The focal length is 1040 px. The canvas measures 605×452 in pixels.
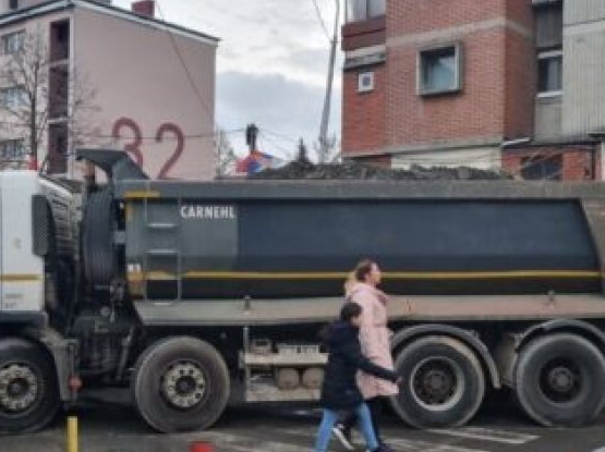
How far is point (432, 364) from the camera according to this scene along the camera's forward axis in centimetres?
1110

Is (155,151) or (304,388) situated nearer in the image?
(304,388)

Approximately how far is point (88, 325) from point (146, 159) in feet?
176

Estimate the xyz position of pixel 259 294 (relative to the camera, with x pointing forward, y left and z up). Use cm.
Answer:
(1094, 45, -72)

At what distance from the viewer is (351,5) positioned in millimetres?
29025

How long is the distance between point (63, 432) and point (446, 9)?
58.4ft

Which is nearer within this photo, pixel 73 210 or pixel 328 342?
pixel 328 342

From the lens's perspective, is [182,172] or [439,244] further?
[182,172]

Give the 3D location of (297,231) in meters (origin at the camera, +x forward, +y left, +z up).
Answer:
(10.96, 0.06, -0.06)

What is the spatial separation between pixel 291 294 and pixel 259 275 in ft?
1.34

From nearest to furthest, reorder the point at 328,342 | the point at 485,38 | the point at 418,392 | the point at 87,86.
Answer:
the point at 328,342, the point at 418,392, the point at 485,38, the point at 87,86

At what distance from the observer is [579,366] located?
37.2ft

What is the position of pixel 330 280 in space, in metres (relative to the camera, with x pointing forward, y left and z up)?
(10.98, -0.30, -0.57)

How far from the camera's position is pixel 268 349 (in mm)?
11079

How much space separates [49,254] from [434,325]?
4129 millimetres

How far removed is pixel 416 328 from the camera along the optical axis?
36.1ft

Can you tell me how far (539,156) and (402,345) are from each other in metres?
14.2

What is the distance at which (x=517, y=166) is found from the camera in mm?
24507

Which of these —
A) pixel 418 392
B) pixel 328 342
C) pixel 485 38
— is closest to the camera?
pixel 328 342

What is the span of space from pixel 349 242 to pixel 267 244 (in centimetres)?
86

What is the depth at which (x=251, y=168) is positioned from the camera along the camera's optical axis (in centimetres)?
1796

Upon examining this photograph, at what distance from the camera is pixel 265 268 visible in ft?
35.8

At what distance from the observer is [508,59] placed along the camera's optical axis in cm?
2471
